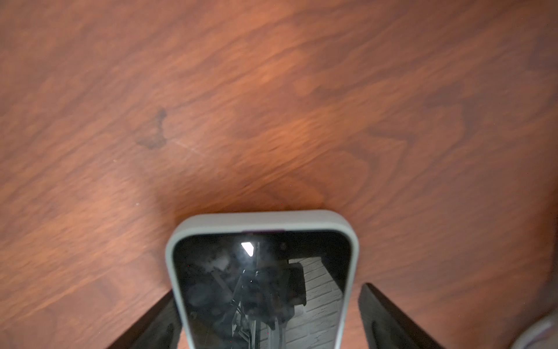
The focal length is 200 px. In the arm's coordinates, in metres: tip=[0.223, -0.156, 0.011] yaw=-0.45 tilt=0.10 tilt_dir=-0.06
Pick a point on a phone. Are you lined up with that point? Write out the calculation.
Phone: pixel (263, 286)
Going straight down, the gripper lands at: (275, 290)
Gap right in the image ≈ -0.006 m
Gap up in the image ≈ 0.014 m
Image right, in the arm's axes = (cos(yaw), sin(yaw)) = (cos(-0.45), sin(-0.45)) = (0.900, -0.435)
Image up, in the arm's axes = (-sin(yaw), cos(yaw)) = (0.435, 0.900)
Move = gap right · image right + gap up · image up = -0.006 · (0.900, -0.435) + 0.014 · (0.435, 0.900) = (0.001, 0.015) m
Target = tip + move = (0.223, -0.156) + (0.001, 0.015) = (0.224, -0.141) m
Distance to move = √(0.001² + 0.015²) = 0.015 m
Lined up (within 0.02 m)? 0.015 < 0.02, so yes
